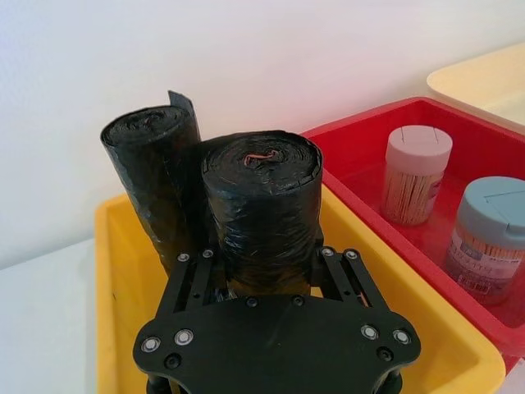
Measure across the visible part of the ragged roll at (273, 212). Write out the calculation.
Real size ~ 4.6 cm
Opposite edges: (212, 212), (318, 212)
Size in pixels = 318 - 212 = 106 px
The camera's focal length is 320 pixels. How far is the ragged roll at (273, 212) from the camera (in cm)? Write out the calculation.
Distance = focal length * real size / size in pixels = 320 * 4.6 / 106 = 13.9 cm
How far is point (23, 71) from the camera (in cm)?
25.7
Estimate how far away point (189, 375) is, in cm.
9.3
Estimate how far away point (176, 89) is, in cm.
31.4
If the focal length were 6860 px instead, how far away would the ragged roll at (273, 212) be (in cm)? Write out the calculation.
Distance = focal length * real size / size in pixels = 6860 * 4.6 / 106 = 297.7 cm
